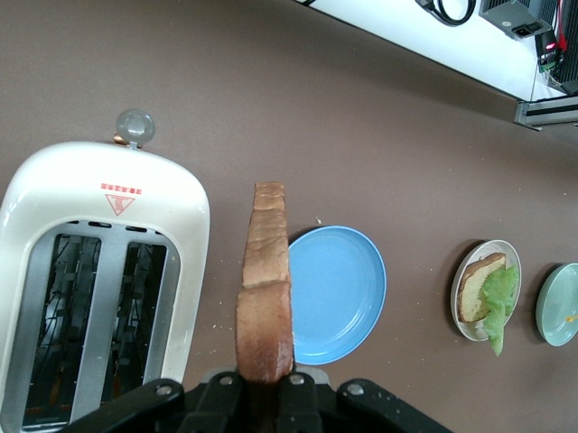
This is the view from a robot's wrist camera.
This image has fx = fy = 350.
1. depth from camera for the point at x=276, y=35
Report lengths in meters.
0.423 m
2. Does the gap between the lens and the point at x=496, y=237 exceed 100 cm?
no
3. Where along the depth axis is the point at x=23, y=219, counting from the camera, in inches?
8.0 in
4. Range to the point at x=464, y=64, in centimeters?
58.0 cm
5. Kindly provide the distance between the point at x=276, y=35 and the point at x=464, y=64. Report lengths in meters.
0.347 m
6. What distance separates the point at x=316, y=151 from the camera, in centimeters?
47.0 cm
